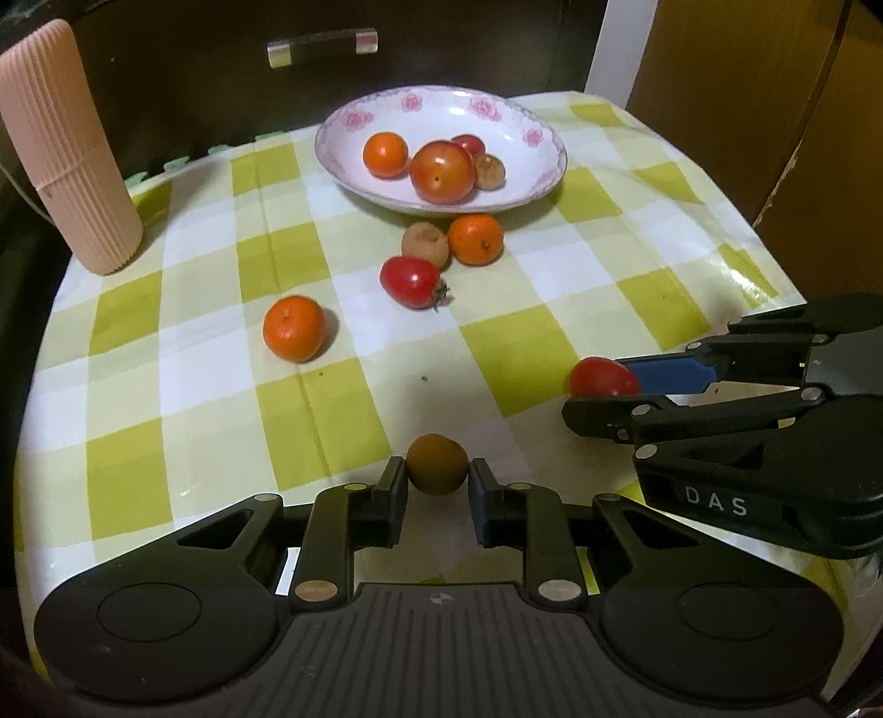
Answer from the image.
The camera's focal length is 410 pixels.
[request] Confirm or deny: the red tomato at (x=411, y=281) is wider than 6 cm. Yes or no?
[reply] No.
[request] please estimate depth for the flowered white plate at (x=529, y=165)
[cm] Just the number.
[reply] 28.8
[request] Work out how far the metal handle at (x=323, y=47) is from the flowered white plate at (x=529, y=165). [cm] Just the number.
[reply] 19.9
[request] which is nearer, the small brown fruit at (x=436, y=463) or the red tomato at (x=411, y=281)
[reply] small brown fruit
